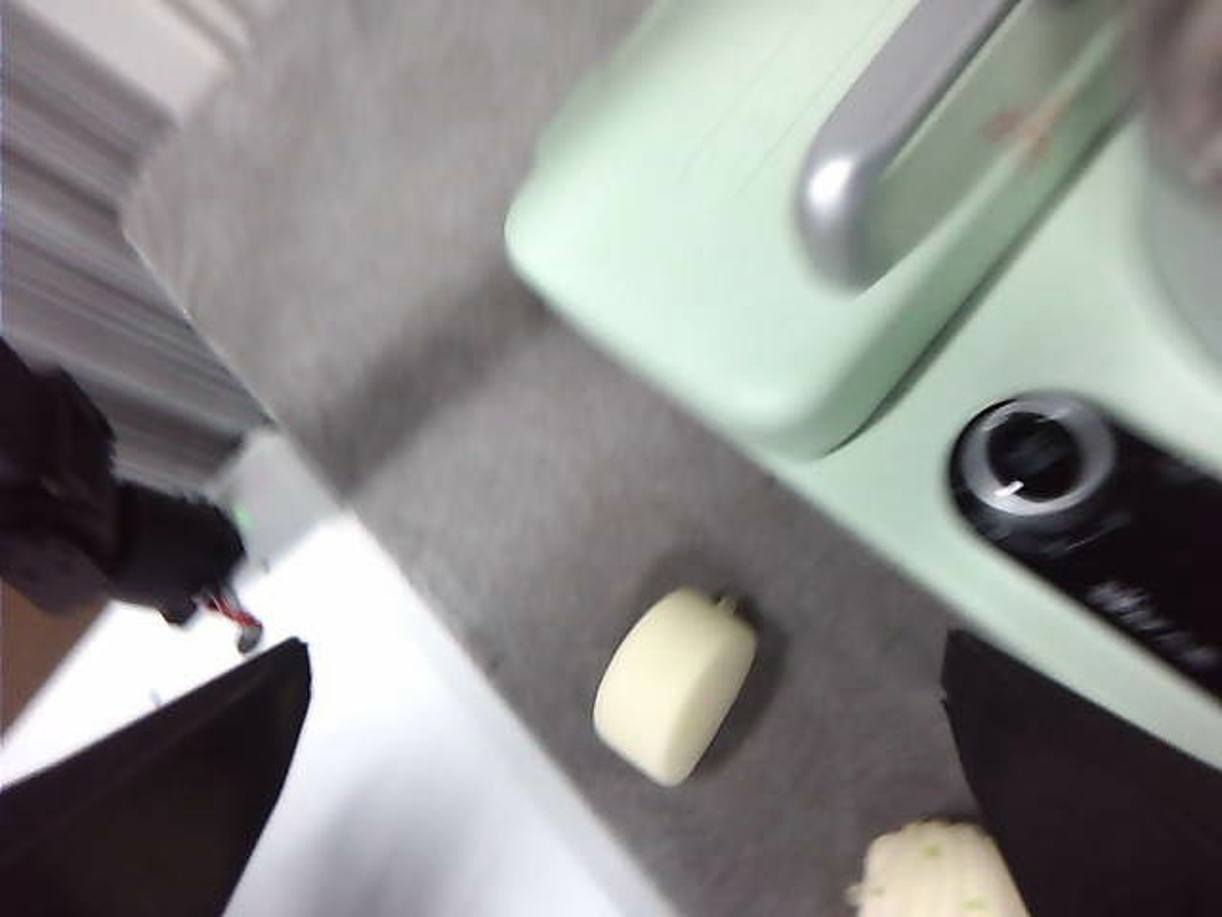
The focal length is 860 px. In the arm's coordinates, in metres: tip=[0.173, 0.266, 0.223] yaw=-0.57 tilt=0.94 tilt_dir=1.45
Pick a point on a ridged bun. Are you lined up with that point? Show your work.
Ridged bun: pixel (936, 877)
Where the gripper would land if lowered straight down: (941, 777)
Error right in the image ~ 0.000 m
Error up in the image ~ -0.028 m
Image right, in the arm's axes = (cos(yaw), sin(yaw)) = (cos(-0.57), sin(-0.57)) = (0.842, -0.540)
Image up, in the arm's axes = (-sin(yaw), cos(yaw)) = (0.540, 0.842)
Move = error right * image right + error up * image up = 0.000 * (0.842, -0.540) + (-0.028) * (0.540, 0.842) = (-0.015, -0.024) m
New position = tip + move = (0.173, 0.266) + (-0.015, -0.024) = (0.158, 0.242) m
Length of the move = sqrt((-0.015)**2 + (-0.024)**2) = 0.028 m
Lined up (within 0.02 m)? 0.028 >= 0.02, so no
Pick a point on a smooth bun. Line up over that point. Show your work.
Smooth bun: pixel (673, 684)
Where the gripper would land if lowered straight down: (941, 777)
Error right in the image ~ -0.074 m
Error up in the image ~ 0.028 m
Image right, in the arm's axes = (cos(yaw), sin(yaw)) = (cos(-0.57), sin(-0.57)) = (0.842, -0.540)
Image up, in the arm's axes = (-sin(yaw), cos(yaw)) = (0.540, 0.842)
Move = error right * image right + error up * image up = -0.074 * (0.842, -0.540) + 0.028 * (0.540, 0.842) = (-0.047, 0.064) m
New position = tip + move = (0.173, 0.266) + (-0.047, 0.064) = (0.126, 0.330) m
Length of the move = sqrt((-0.047)**2 + 0.064**2) = 0.079 m
Already lined up (within 0.02 m)? 0.079 >= 0.02, so no
